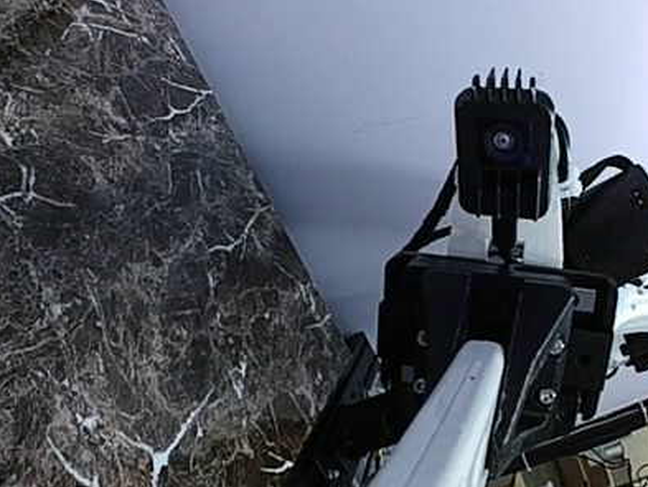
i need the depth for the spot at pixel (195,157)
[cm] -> about 62.2cm
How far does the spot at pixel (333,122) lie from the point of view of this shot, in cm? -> about 78.1cm
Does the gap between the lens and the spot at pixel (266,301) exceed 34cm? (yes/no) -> yes
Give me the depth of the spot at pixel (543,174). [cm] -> about 19.5cm
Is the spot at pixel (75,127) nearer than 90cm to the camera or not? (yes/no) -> yes
